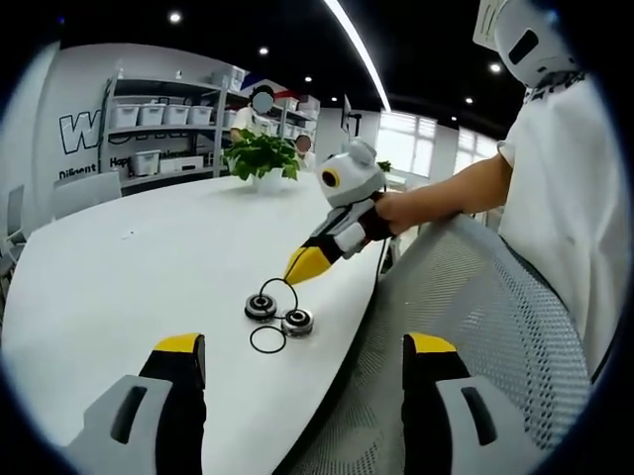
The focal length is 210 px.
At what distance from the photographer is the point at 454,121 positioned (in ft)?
13.529

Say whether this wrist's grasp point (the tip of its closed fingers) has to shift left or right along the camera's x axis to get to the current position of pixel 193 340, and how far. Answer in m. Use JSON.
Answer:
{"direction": "left", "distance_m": 0.067}

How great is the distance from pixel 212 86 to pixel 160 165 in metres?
1.136

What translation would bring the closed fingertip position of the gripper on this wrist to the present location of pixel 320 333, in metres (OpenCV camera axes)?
(0.006, 0.063, 0.139)

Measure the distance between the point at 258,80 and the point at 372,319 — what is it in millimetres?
4292

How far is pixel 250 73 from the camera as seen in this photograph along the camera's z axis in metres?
2.785

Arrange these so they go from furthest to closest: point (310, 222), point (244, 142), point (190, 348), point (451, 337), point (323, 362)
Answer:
point (244, 142)
point (310, 222)
point (323, 362)
point (451, 337)
point (190, 348)

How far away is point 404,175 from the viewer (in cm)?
529.7

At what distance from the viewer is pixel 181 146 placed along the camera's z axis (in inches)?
89.16

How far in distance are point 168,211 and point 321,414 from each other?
2.419 ft

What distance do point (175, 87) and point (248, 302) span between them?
2.672 m

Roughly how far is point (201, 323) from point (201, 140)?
120.68 inches

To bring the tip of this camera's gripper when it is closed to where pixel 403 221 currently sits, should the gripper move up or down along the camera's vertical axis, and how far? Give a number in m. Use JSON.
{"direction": "up", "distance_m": 0.087}

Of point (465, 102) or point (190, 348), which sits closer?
point (190, 348)

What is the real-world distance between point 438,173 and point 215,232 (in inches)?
236.59

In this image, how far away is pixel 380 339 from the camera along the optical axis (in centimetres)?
23.8

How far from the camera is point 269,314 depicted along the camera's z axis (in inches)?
10.17

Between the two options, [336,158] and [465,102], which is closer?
[336,158]

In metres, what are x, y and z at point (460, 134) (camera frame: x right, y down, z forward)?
(4.091, -2.972, 4.194)

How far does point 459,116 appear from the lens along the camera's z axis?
3566 millimetres

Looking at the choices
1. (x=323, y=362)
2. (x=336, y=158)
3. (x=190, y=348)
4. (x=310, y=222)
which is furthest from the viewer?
(x=310, y=222)

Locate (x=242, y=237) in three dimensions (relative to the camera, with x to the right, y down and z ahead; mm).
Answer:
(-172, -7, 490)

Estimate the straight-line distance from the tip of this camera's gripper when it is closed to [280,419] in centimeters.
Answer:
11.8

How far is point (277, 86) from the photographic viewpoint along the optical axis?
349.5cm

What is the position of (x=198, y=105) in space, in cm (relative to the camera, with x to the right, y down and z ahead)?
(-162.0, -191.8, 217.7)

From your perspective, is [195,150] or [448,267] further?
[195,150]

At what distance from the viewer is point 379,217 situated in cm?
25.8
